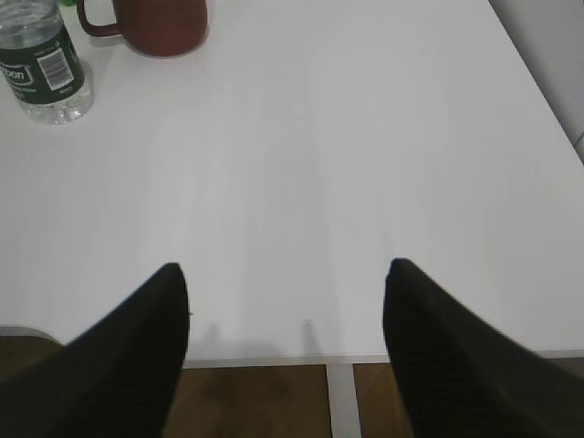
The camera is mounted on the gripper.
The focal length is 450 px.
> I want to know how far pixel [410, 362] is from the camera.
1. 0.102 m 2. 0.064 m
1
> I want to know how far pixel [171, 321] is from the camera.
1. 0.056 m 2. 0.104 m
2
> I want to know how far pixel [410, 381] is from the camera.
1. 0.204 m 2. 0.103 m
2
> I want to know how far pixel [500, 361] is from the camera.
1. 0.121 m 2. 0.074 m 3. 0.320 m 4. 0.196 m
2
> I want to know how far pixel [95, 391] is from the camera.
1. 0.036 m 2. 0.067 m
2
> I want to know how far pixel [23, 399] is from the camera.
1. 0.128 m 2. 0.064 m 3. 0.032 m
2
